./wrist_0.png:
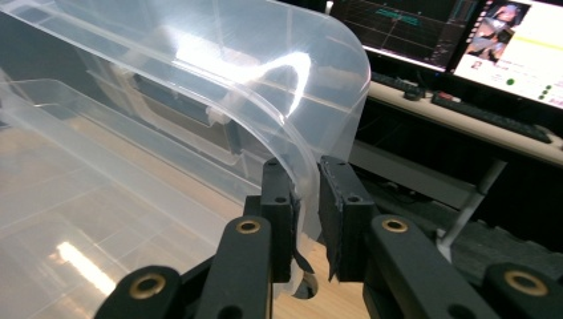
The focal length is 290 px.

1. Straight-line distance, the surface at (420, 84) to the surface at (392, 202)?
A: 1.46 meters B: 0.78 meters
B
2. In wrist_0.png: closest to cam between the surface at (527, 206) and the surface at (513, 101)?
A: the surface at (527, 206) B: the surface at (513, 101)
B
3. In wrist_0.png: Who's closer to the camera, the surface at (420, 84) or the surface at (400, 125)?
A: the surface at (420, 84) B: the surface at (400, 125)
A
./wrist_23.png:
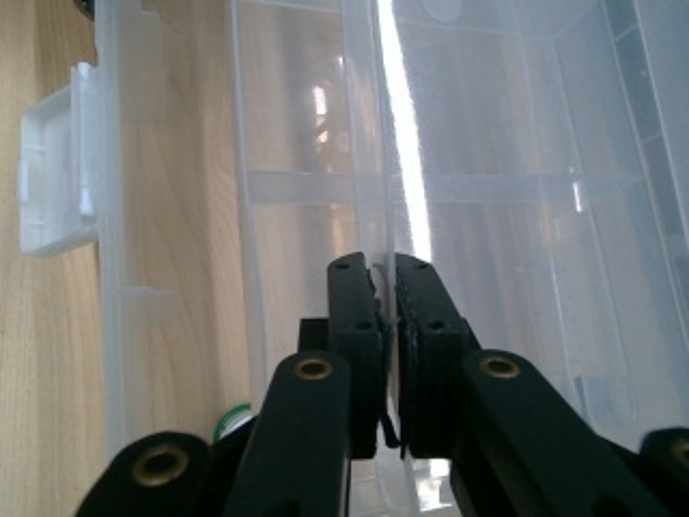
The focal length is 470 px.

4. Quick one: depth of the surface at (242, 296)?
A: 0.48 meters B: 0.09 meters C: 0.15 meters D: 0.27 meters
D
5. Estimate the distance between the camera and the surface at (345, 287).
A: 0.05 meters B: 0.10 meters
B
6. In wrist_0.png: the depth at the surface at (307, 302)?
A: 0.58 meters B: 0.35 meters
B
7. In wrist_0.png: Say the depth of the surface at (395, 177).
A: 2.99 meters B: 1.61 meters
B
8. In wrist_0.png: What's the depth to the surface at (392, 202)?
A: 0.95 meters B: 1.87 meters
B
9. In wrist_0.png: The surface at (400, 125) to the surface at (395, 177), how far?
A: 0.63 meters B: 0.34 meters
B
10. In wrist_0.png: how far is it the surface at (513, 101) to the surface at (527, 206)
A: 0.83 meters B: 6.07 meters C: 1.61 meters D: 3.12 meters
A
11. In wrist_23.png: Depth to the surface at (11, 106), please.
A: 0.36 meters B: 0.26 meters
B
